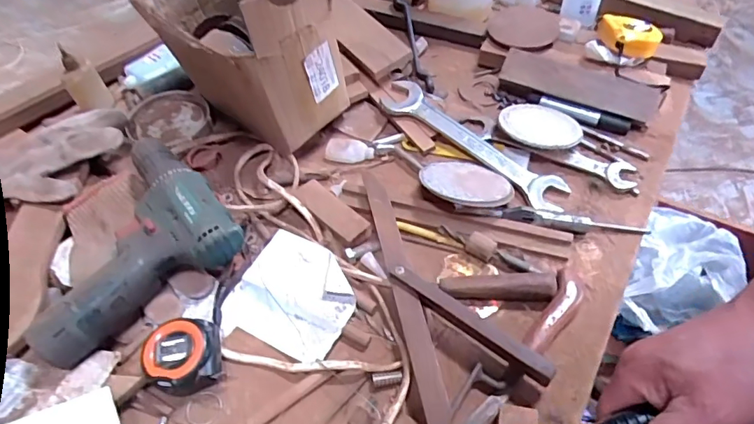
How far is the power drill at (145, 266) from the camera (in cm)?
47.2
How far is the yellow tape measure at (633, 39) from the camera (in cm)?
65.3
